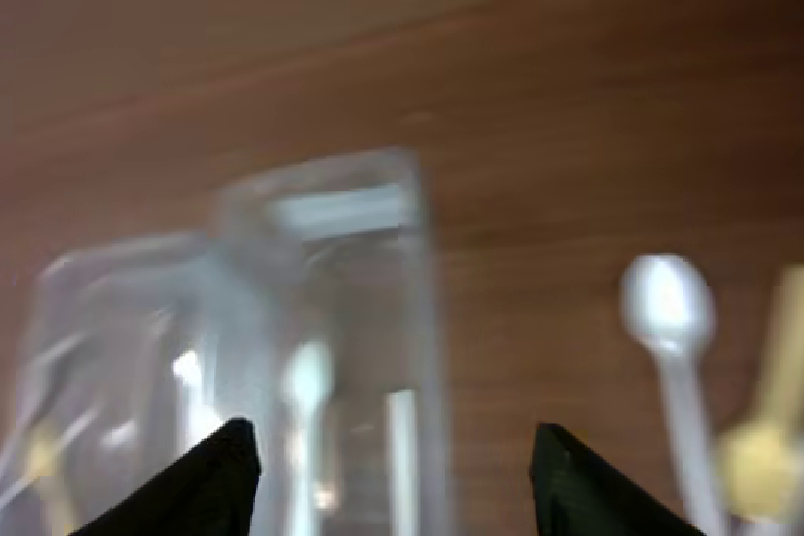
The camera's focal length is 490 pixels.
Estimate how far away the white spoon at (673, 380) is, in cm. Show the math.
True size ~ 14.7 cm
Opposite edges: (664, 253), (681, 493)
Size in pixels = sqrt((681 - 664)**2 + (493 - 253)**2) = 241 px
Depth = focal length * true size / size in pixels = 490 * 14.7 / 241 = 29.9 cm
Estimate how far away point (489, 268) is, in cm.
36.0
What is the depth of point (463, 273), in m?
0.364
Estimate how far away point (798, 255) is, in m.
0.311
